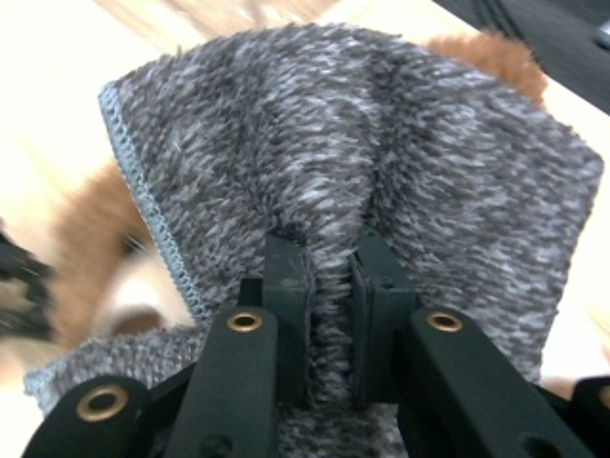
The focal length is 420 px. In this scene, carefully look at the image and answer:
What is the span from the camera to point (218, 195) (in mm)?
105

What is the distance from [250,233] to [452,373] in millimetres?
60

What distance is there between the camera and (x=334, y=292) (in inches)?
3.59

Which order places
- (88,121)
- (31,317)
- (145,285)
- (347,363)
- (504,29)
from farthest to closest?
(504,29), (88,121), (145,285), (31,317), (347,363)

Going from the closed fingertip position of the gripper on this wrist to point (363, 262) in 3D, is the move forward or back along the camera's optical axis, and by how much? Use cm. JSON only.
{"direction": "back", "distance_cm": 2.6}

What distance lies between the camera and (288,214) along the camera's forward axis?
3.74 inches

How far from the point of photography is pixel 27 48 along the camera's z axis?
0.954 feet

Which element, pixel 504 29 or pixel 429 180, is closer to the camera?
pixel 429 180

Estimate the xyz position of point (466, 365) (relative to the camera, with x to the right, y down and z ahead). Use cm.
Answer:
(2.4, 2.0, 6.2)

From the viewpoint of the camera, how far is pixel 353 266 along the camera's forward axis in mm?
88

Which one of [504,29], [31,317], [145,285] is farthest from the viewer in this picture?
[504,29]

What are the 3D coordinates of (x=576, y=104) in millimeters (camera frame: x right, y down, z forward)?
(213, -98, 335)

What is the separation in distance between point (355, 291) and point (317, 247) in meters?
0.013

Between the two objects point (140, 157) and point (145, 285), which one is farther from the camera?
point (145, 285)

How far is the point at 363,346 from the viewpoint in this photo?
0.081 metres

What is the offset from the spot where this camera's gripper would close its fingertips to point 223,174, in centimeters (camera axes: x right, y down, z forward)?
(-2.3, -2.0, -0.9)

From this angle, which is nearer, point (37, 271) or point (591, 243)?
point (37, 271)

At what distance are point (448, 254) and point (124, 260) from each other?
7.56 inches

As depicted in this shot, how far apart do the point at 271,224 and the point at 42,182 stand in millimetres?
217

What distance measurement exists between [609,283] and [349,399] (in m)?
0.257

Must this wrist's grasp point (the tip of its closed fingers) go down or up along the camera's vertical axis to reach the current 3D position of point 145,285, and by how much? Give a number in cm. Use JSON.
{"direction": "down", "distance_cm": 2.6}

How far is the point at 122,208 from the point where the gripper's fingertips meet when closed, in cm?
17.0

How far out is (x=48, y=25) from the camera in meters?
0.301

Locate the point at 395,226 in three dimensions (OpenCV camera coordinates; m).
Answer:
(0.023, -0.001, 0.107)

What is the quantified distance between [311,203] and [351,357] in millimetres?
35

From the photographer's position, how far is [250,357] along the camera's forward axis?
0.062m

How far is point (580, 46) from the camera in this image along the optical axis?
134.8cm
